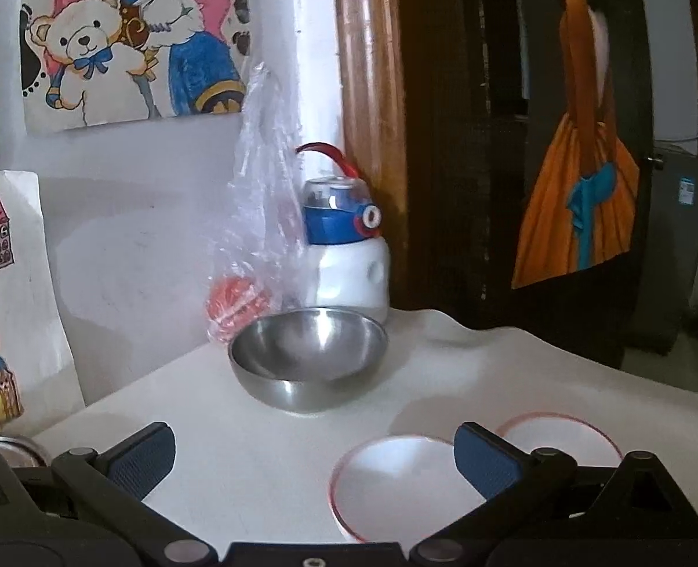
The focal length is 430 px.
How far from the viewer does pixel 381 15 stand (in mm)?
420

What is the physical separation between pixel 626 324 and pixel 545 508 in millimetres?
1446

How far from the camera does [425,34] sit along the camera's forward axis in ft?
1.542

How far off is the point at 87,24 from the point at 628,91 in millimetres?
1143

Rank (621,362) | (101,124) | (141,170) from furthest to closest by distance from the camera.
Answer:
(621,362), (141,170), (101,124)

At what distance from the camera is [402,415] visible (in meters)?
0.323

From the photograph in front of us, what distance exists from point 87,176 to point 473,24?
0.575m

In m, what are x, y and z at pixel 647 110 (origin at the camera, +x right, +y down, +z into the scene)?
(0.853, -0.509, 0.948)

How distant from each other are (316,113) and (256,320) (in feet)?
0.931

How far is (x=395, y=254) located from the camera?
0.518m

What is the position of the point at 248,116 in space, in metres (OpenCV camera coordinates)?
(-0.083, -0.145, 0.347)

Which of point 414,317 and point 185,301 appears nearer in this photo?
point 185,301

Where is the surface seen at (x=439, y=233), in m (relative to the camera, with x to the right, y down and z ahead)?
(0.125, -0.070, 0.586)

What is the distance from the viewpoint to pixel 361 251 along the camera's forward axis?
41.4cm

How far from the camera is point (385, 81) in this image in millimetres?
447

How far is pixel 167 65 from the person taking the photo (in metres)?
0.352

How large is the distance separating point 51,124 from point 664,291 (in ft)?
6.201

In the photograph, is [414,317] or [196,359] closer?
[196,359]

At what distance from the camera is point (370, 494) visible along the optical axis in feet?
0.792

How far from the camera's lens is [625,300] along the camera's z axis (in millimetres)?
1152

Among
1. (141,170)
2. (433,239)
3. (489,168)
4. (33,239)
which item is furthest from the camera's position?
(489,168)

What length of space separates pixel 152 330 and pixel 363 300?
210mm

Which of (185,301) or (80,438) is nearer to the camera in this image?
(80,438)
